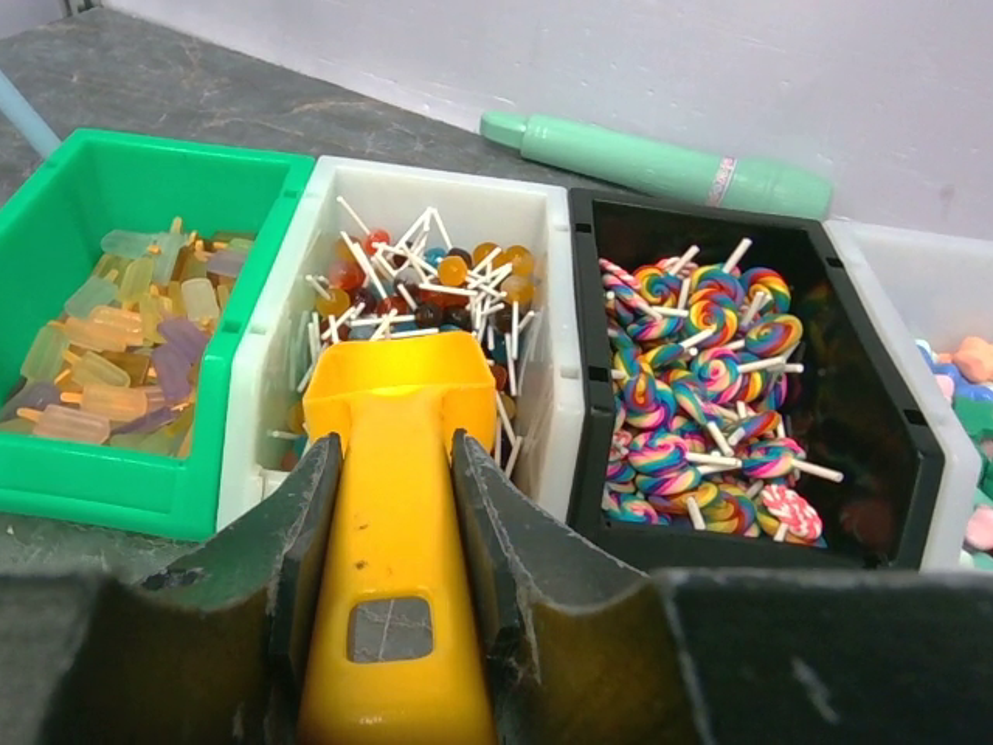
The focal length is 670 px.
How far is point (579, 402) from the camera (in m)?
0.226
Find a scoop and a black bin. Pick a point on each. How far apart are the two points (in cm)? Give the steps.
Scoop: at (402, 391), depth ≈ 17.0 cm
Black bin: at (851, 410), depth ≈ 26.1 cm
Gap in the image plane ≈ 17.5 cm
Depth gap = 26.1 − 17.0 = 9.1 cm
Distance = √(gap in the image plane² + depth gap²) = √(17.5² + 9.1²) = 19.7 cm
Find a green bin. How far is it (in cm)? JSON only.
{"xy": [115, 182], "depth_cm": 33.0}
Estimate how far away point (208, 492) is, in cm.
23.4
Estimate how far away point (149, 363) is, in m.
0.300
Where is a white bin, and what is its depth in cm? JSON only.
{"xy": [498, 210], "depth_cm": 31.8}
